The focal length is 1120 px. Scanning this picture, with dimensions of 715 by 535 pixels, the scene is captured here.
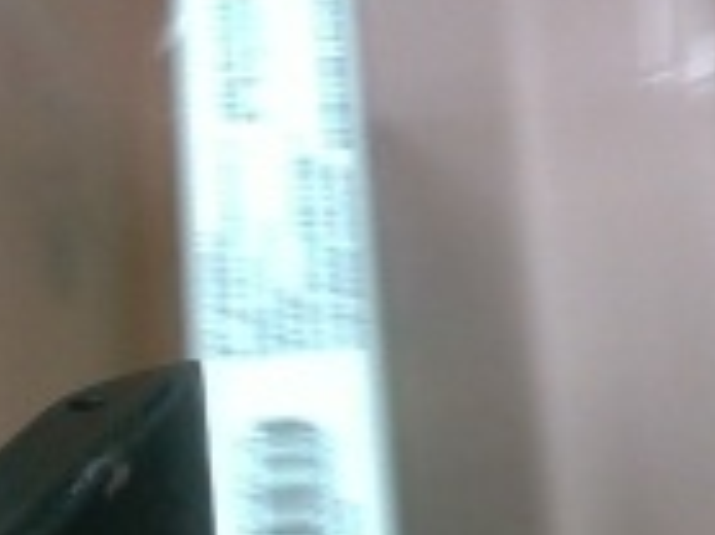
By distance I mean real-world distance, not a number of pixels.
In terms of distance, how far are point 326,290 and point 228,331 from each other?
0.017 metres

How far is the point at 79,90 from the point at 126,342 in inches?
1.99

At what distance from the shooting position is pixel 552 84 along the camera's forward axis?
0.288 meters

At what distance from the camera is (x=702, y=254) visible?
0.271 m

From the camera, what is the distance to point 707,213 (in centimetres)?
27.4

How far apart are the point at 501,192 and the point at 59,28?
0.110m

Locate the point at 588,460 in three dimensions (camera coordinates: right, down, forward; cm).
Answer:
(5.6, 4.6, 26.1)

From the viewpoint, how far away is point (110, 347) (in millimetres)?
232

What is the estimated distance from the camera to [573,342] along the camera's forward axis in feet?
0.883

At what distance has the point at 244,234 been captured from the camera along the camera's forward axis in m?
0.187

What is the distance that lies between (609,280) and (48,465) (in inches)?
8.30

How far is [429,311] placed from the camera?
0.275 m

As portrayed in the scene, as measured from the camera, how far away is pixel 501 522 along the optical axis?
25.9 cm

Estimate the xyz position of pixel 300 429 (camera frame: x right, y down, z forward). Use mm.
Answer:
(-8, 25, 176)

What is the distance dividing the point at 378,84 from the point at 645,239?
0.078 metres

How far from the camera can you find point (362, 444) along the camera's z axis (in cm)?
17.5

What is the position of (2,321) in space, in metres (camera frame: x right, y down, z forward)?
(-0.056, 0.009, 0.190)

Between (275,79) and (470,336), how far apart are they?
0.101 meters
